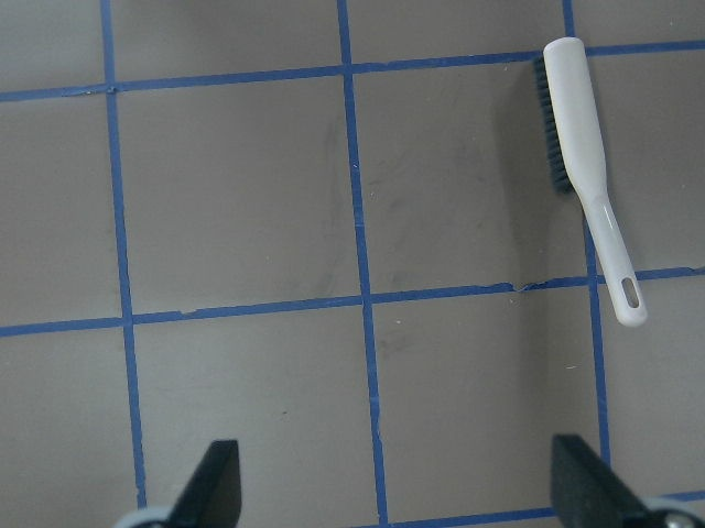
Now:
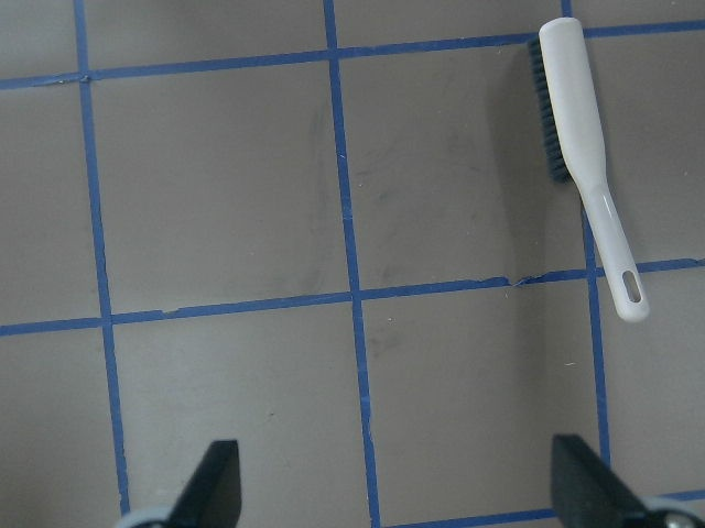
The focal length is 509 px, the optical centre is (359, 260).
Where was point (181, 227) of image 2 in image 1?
[200, 232]
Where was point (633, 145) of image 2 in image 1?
[633, 158]
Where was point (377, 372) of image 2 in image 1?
[386, 373]
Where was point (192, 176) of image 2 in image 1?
[211, 183]
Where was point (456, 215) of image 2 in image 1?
[463, 223]
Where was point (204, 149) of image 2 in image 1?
[223, 157]
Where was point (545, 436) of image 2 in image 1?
[546, 436]
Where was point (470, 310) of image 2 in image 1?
[476, 315]
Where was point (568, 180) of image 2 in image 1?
[571, 191]
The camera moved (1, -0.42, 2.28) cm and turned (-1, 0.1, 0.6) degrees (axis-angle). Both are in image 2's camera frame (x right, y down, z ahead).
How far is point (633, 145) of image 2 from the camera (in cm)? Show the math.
Match in image 1: (633, 158)
Lens distortion: small
Without the rotation = (633, 158) rotated by (1, -0.1, -0.6) degrees = (632, 146)
Shift in x = 632 − 633 = -1 px, too small to triangulate
Estimated depth ≈ 51.3 cm
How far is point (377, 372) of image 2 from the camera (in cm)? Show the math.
Match in image 1: (386, 373)
Lens distortion: small
Without the rotation = (386, 373) rotated by (1, -0.1, -0.6) degrees = (386, 363)
Shift in x = 386 − 377 = 9 px, too small to triangulate
Estimated depth ≈ 51.0 cm
